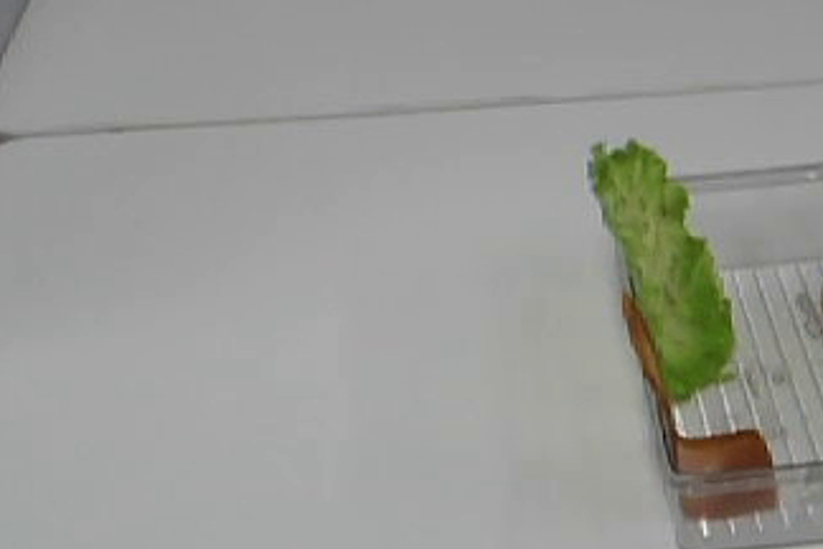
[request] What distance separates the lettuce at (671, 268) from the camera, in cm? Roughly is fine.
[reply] 57 centimetres.
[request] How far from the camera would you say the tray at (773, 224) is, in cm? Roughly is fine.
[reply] The depth is 61 centimetres.
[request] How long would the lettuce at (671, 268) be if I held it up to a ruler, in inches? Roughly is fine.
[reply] Roughly 4 inches at its longest.
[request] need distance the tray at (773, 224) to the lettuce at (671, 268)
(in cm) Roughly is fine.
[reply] Straight line: 7 centimetres.
